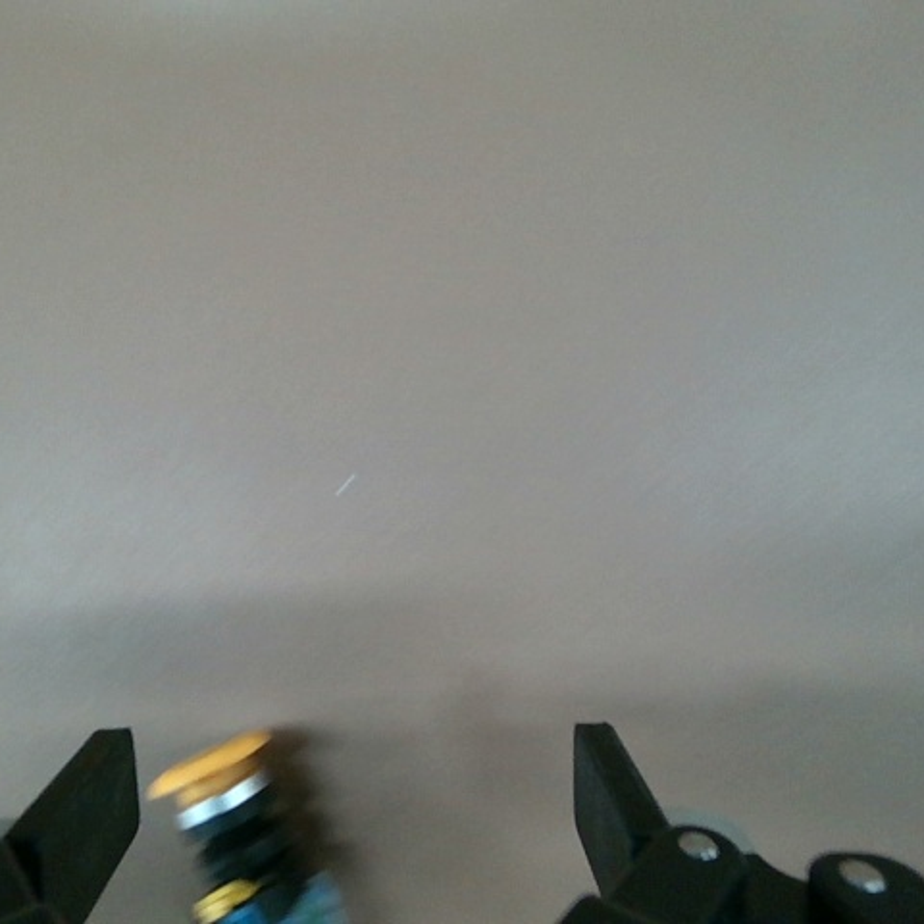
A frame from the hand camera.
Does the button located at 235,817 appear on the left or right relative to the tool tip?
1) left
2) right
1
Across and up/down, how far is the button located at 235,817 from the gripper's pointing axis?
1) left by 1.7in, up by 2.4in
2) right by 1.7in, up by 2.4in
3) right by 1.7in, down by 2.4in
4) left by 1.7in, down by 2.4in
4
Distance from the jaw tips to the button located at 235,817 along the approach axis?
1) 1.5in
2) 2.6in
2
